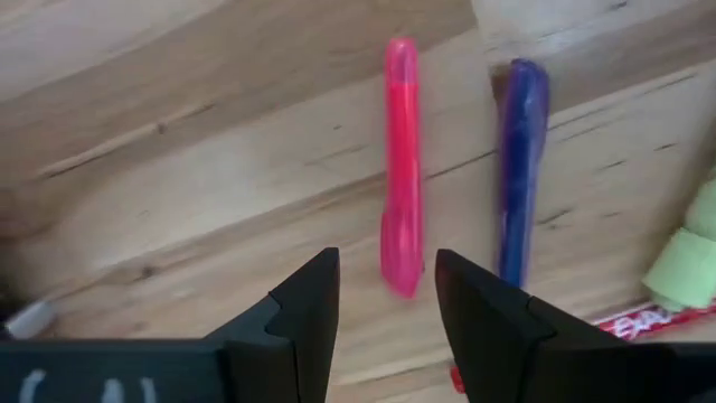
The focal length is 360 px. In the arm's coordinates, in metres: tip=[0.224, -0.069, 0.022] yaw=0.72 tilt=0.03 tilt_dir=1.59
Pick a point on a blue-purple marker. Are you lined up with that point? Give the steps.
Blue-purple marker: at (520, 168)
Going straight down, the gripper lands at: (387, 238)
Gap right in the image ≈ 0.042 m
Gap up in the image ≈ 0.027 m
Image right, in the arm's axes = (cos(yaw), sin(yaw)) = (cos(0.72), sin(0.72)) = (0.752, 0.659)
Image up, in the arm's axes = (-sin(yaw), cos(yaw)) = (-0.659, 0.752)
Move = gap right × image right + gap up × image up = 0.042 × (0.752, 0.659) + 0.027 × (-0.659, 0.752) = (0.014, 0.048) m
Target = tip + move = (0.224, -0.069) + (0.014, 0.048) = (0.238, -0.021) m
Distance to move = √(0.014² + 0.048²) = 0.050 m
Lined up (within 0.02 m)? 0.050 ≥ 0.02, so no
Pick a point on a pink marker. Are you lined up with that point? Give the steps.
Pink marker: at (399, 168)
Going straight down, the gripper lands at: (387, 238)
Gap right in the image ≈ 0.003 m
Gap up in the image ≈ 0.026 m
Image right, in the arm's axes = (cos(yaw), sin(yaw)) = (cos(0.72), sin(0.72)) = (0.752, 0.659)
Image up, in the arm's axes = (-sin(yaw), cos(yaw)) = (-0.659, 0.752)
Move = gap right × image right + gap up × image up = 0.003 × (0.752, 0.659) + 0.026 × (-0.659, 0.752) = (-0.015, 0.022) m
Target = tip + move = (0.224, -0.069) + (-0.015, 0.022) = (0.209, -0.047) m
Distance to move = √((-0.015)² + 0.022²) = 0.027 m
Lined up (within 0.02 m)? 0.027 ≥ 0.02, so no
